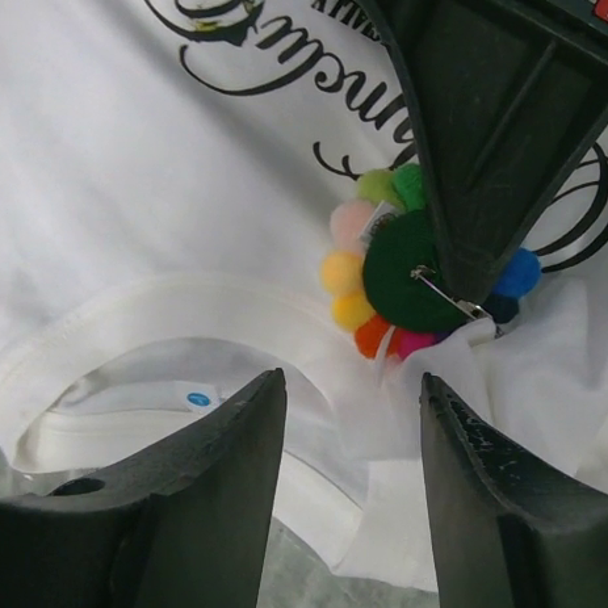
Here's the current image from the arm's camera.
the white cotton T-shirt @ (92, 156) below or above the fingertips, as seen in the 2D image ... above
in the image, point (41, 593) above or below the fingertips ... below
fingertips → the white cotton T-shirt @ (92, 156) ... 15cm
